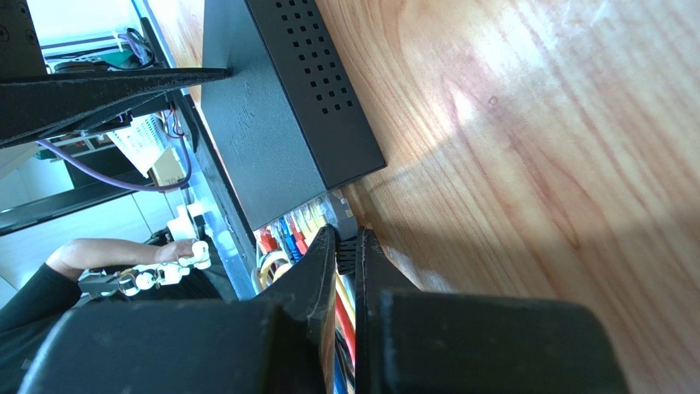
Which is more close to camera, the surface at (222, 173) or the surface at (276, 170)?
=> the surface at (276, 170)
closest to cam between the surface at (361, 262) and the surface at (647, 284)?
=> the surface at (647, 284)
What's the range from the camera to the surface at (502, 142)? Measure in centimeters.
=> about 8.2 cm
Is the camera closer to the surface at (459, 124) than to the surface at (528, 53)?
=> no
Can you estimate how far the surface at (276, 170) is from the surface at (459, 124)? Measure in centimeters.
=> about 8.6 cm
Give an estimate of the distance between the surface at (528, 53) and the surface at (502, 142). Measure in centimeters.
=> about 2.0 cm
